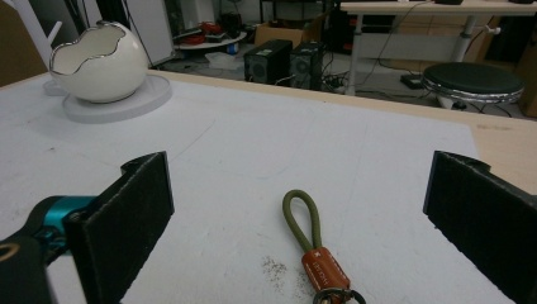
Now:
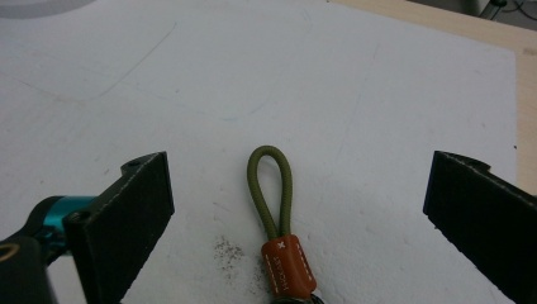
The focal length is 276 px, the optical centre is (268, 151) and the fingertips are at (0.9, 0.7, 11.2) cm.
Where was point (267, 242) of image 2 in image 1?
[305, 254]
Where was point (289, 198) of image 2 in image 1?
[318, 224]
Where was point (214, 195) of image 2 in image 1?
[258, 229]
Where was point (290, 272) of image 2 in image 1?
[328, 271]
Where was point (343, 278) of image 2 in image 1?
[371, 281]
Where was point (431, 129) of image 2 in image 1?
[418, 176]
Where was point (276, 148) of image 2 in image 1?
[303, 191]
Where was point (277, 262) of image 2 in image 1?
[316, 266]
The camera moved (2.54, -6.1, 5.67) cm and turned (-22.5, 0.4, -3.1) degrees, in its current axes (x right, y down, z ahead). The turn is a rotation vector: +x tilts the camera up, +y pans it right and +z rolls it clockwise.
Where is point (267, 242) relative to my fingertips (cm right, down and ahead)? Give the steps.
In image 1: (305, 254)
Lens distortion: small
With the camera's turn undone = (305, 254) rotated by (22.5, -0.4, 3.1) degrees = (298, 143)
Disparity in y = 143 − 242 = -99 px
Pixels from centre = 143 − 151 = -8 px
Depth = (focal length × move down − pixels from centre × move ahead) / disparity = (276 × (-6.1) − (-8) × 5.67) / (-99) = (-1683.6 − (-45.36)) / (-99) = -1638.24 / (-99) = 16.5 cm
Right of the camera = (x − centre x) × depth / focal length = (267 − 268) × 16.5 / 276 = -0.1 cm
Down from the camera = (y − centre y) × depth / focal length = (242 − 151) × 16.5 / 276 = 5.4 cm
Offset = (right, down, depth) − fingertips = (-0.1, 5.4, 16.5) − (0.9, 0.7, 11.2) = (-1.0, 4.7, 5.3) cm
If I closed now, would that point be between the fingertips? no
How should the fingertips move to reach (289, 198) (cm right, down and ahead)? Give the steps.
In image 1: (318, 224)
Lens distortion: small
With the camera's turn undone = (318, 224) rotated by (22.5, -0.4, 3.1) degrees = (314, 116)
Disparity in y = 116 − 198 = -82 px
Pixels from centre = 116 − 151 = -35 px
Depth = (focal length × move down − pixels from centre × move ahead) / disparity = (276 × (-6.1) − (-35) × 5.67) / (-82) = (-1683.6 − (-198.45)) / (-82) = -1485.15 / (-82) = 18.1 cm
Right of the camera = (x − centre x) × depth / focal length = (289 − 268) × 18.1 / 276 = 1.4 cm
Down from the camera = (y − centre y) × depth / focal length = (198 − 151) × 18.1 / 276 = 3.1 cm
Offset = (right, down, depth) − fingertips = (1.4, 3.1, 18.1) − (0.9, 0.7, 11.2) = (0.5, 2.4, 6.9) cm
If I closed now, would that point be between the fingertips? no
